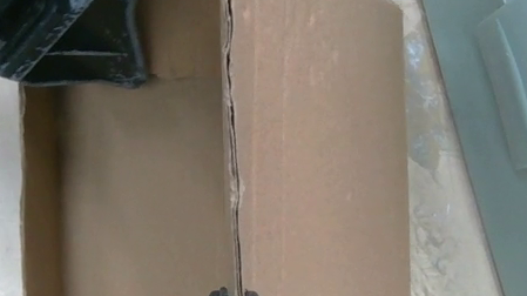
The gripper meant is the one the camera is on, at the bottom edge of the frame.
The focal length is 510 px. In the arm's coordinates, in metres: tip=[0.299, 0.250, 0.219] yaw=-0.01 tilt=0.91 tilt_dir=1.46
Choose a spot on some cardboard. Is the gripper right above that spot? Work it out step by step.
Cardboard: pixel (143, 166)
Where the gripper would land: (201, 261)
Error right in the picture ≈ -0.038 m
Error up in the picture ≈ 0.061 m
Picture right, in the arm's axes = (cos(yaw), sin(yaw)) = (cos(-0.01), sin(-0.01)) = (1.000, -0.010)
Picture up, in the arm's axes = (-sin(yaw), cos(yaw)) = (0.010, 1.000)
Move = error right * picture right + error up * picture up = -0.038 * (1.000, -0.010) + 0.061 * (0.010, 1.000) = (-0.037, 0.061) m
New position = tip + move = (0.299, 0.250) + (-0.037, 0.061) = (0.262, 0.311) m
Distance to move = sqrt((-0.037)^2 + 0.061^2) = 0.071 m
Lined up (within 0.02 m)? 0.071 >= 0.02, so no
